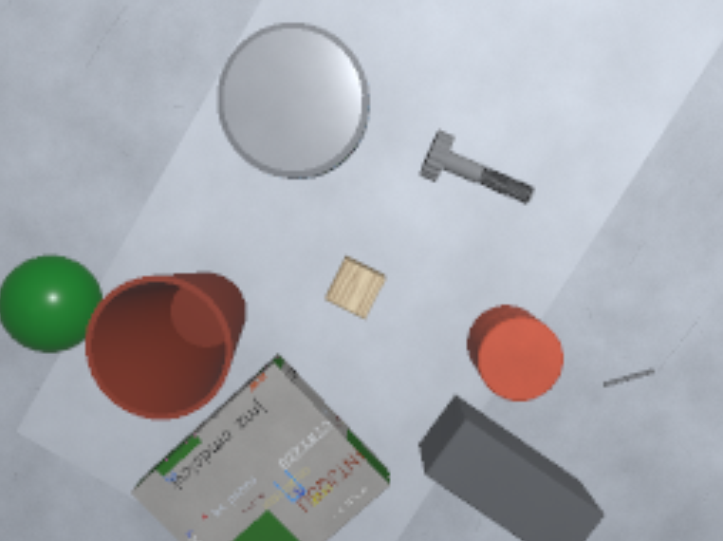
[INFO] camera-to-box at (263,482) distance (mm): 438
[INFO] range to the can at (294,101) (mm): 406
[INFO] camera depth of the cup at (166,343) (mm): 431
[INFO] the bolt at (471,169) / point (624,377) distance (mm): 164
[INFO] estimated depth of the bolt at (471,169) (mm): 424
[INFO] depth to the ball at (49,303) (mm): 400
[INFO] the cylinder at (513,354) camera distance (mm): 408
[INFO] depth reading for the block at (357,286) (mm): 425
